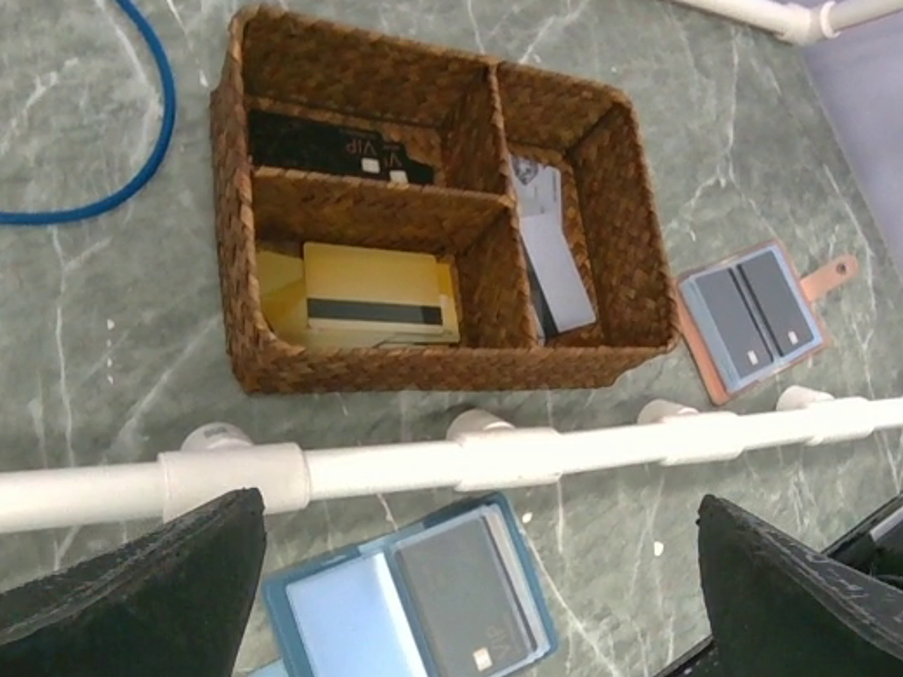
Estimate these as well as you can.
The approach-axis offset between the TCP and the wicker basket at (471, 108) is 371 millimetres.
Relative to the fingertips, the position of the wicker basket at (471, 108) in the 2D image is higher.
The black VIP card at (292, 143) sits 385 millimetres from the gripper's fingertips.
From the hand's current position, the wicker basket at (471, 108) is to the left.
